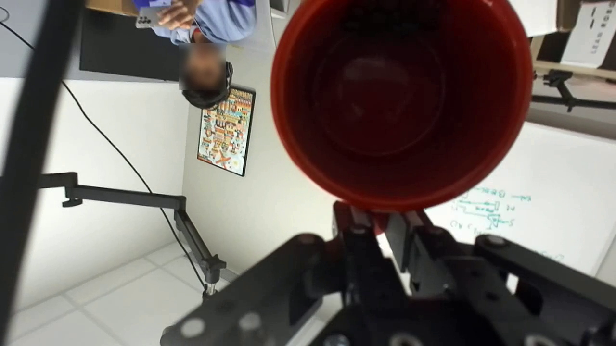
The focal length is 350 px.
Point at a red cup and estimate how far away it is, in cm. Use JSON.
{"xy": [401, 106], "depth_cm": 18.1}
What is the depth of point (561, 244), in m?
1.551
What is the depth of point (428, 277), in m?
0.117
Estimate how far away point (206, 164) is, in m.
2.683
